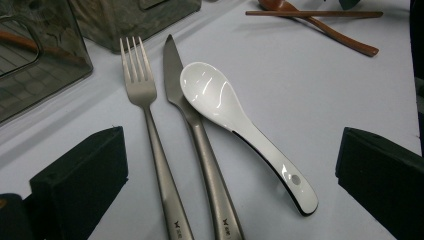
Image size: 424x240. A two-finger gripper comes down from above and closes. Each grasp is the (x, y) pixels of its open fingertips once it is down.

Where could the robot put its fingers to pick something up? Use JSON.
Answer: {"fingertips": [[220, 151], [259, 120]]}

